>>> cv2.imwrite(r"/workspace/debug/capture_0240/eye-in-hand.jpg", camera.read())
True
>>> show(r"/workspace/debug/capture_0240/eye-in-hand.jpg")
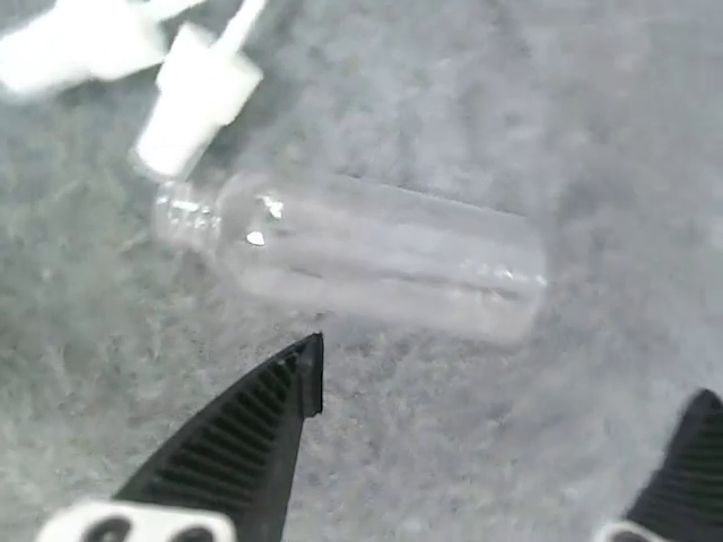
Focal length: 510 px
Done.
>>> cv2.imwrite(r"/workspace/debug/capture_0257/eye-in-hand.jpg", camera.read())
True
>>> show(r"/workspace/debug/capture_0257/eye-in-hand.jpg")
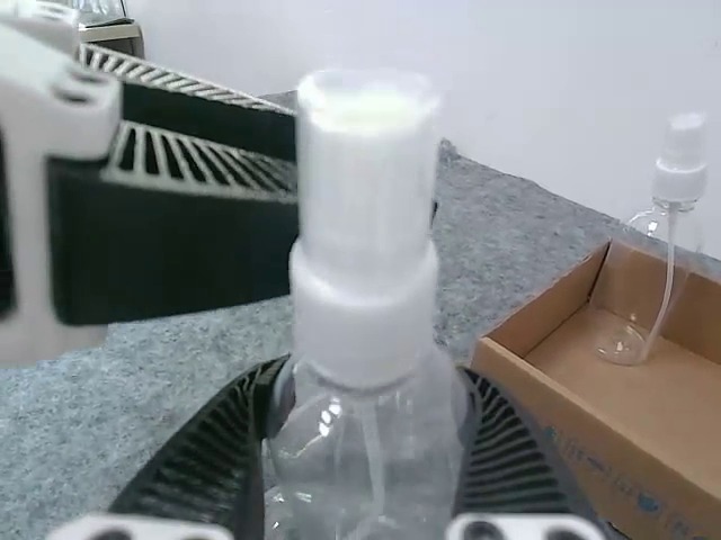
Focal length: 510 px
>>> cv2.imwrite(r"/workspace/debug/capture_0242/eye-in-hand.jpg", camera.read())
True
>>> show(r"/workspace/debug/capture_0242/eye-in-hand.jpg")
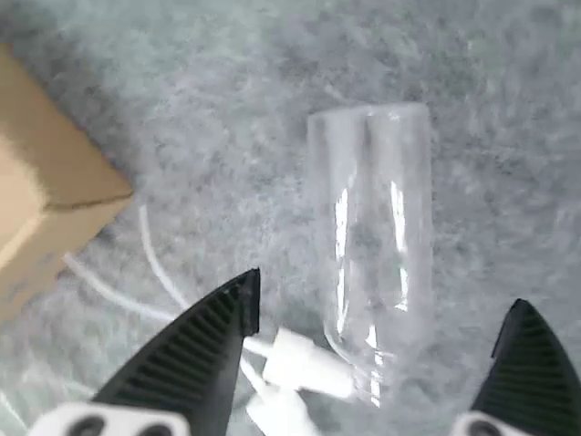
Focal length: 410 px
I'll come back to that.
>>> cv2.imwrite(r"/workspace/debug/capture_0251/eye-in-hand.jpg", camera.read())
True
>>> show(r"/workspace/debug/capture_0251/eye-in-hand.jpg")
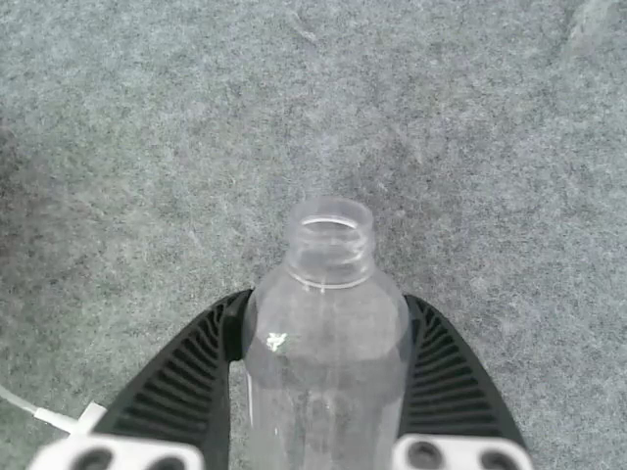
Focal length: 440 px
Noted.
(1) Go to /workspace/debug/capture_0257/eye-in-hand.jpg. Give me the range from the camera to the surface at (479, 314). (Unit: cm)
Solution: The surface at (479, 314) sits 34.4 cm from the camera.
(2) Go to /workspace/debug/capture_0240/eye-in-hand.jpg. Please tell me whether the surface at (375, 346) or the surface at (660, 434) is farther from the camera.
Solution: As for the surface at (375, 346) and the surface at (660, 434), the farther away is the surface at (660, 434).
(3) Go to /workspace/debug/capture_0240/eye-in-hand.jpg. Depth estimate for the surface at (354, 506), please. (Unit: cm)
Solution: Seen from the camera, the surface at (354, 506) lies at a depth of 23.6 cm.
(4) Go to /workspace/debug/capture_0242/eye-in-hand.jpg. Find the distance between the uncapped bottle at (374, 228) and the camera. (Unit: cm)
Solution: The uncapped bottle at (374, 228) lies at roughly 17.5 cm from the camera.
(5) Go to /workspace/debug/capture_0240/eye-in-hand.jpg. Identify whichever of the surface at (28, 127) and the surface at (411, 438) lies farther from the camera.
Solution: Of the surface at (28, 127) and the surface at (411, 438), the one with the larger depth is the surface at (411, 438).
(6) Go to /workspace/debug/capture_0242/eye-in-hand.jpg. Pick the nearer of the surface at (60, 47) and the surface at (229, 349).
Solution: Of the surface at (60, 47) and the surface at (229, 349), the one in front from the camera's view is the surface at (229, 349).
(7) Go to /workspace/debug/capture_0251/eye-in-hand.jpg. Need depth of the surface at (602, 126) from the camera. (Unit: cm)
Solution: The range from the camera to the surface at (602, 126) is 25.5 cm.
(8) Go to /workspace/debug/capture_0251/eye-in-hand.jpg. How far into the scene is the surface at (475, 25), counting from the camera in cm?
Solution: The depth of the surface at (475, 25) is 27.3 cm.
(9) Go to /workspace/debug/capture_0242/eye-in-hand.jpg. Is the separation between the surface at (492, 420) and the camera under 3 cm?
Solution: Nope
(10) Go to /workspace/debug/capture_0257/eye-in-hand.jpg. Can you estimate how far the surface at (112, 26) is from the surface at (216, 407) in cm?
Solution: Straight-line distance, the surface at (216, 407) to the surface at (112, 26): 120.1 cm.
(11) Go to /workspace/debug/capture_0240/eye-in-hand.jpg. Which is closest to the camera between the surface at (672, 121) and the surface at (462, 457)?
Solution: Between the surface at (672, 121) and the surface at (462, 457), the one more in the foreground is the surface at (672, 121).
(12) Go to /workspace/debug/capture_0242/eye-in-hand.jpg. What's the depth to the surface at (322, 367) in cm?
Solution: The surface at (322, 367) lies at roughly 18.0 cm from the camera.
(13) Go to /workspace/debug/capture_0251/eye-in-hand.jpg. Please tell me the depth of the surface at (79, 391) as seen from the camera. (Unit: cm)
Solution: Measured from the camera, the surface at (79, 391) is 21.7 cm away.
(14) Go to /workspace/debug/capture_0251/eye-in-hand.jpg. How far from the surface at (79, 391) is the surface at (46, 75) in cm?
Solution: Measured in 3D, the distance from the surface at (46, 75) to the surface at (79, 391) is 18.3 cm.
